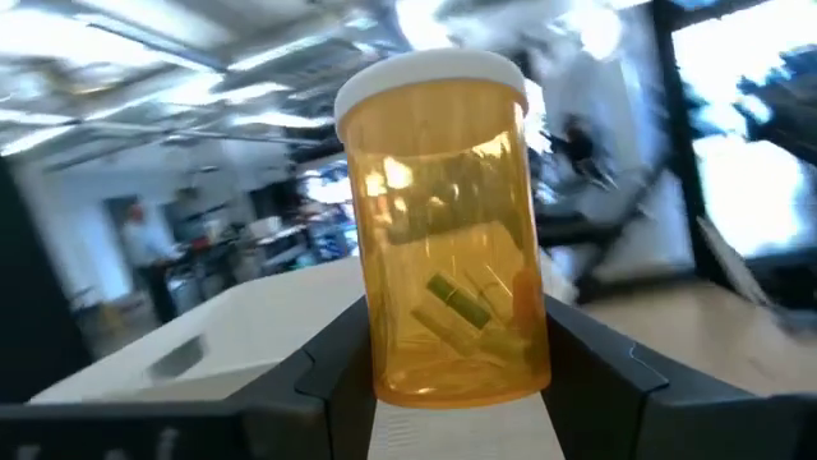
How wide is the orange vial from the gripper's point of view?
approximately 1.4 inches

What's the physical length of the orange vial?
approximately 2.7 inches

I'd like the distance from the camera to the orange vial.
approximately 3.1 inches

